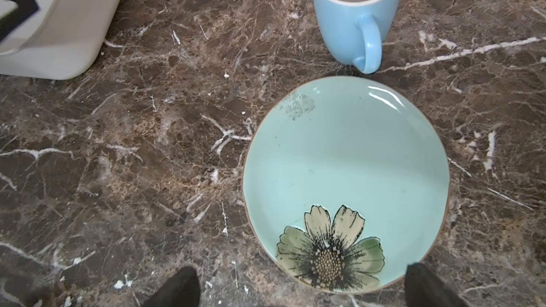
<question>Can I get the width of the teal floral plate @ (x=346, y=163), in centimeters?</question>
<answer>19.5 centimeters</answer>
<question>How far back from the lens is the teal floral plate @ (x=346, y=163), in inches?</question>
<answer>10.3 inches</answer>
